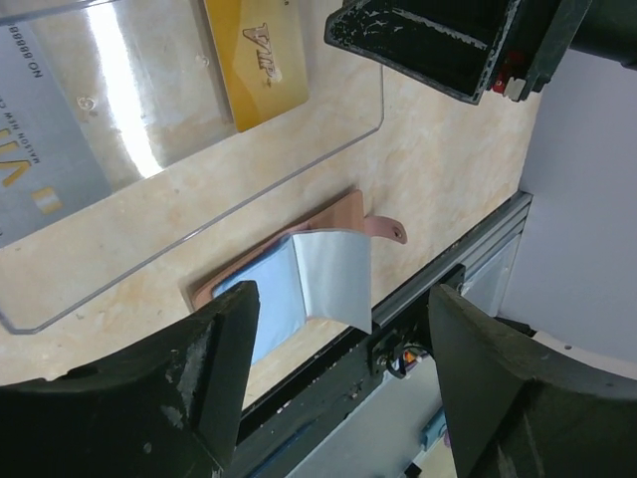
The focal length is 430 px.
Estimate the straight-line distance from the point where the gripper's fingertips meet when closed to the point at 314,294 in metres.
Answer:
0.215

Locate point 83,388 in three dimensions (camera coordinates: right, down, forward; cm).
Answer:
(-3.1, 2.0, 5.8)

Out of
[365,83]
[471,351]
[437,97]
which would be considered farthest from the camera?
[437,97]

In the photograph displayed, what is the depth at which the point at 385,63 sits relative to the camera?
20.2 cm

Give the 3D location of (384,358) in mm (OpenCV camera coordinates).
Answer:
(82, 147, 527)

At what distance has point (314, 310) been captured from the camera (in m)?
0.372

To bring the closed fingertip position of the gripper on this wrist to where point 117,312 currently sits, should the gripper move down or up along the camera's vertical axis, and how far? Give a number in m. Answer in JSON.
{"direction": "down", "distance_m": 0.023}

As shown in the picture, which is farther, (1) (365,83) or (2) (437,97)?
(2) (437,97)

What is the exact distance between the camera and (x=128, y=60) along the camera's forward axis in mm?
198

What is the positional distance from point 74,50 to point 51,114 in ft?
0.093

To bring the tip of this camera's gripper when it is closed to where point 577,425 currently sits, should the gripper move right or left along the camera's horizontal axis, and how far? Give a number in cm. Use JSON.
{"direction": "right", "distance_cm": 2.5}

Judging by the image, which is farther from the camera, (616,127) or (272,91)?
(616,127)

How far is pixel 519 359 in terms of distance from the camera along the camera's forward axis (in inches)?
3.12

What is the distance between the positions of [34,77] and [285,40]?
0.427 feet

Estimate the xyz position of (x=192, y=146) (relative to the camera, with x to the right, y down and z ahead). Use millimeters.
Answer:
(-69, -50, 239)

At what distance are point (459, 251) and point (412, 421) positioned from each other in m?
0.349

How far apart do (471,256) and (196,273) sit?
0.457m

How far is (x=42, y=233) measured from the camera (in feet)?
0.671

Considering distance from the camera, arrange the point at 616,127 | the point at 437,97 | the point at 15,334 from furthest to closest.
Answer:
1. the point at 616,127
2. the point at 437,97
3. the point at 15,334

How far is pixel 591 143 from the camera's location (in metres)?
0.603

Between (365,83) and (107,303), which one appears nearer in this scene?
(107,303)

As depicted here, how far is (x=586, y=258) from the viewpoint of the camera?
2.251 ft

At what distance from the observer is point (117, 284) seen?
243mm

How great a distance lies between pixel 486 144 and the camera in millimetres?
502

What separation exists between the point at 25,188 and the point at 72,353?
0.098 meters

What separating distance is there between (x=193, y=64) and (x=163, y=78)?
1.7cm

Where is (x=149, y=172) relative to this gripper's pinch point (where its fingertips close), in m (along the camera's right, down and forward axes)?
(-0.095, -0.054, 0.079)
